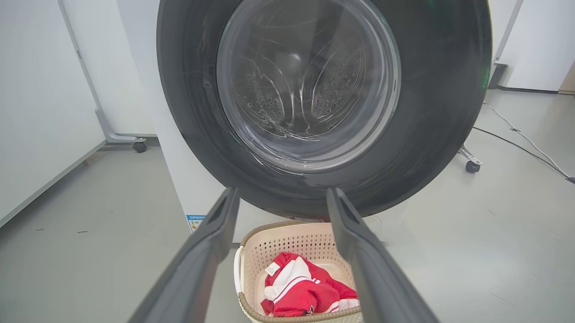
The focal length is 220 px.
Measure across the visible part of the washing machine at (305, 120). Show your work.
True size ≈ 54.1 cm
Edges: (152, 120), (474, 120)
Apparent size = 474 - 152 = 322 px
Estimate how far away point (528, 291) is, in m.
0.53
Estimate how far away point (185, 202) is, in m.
0.55
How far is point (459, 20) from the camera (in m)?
0.24
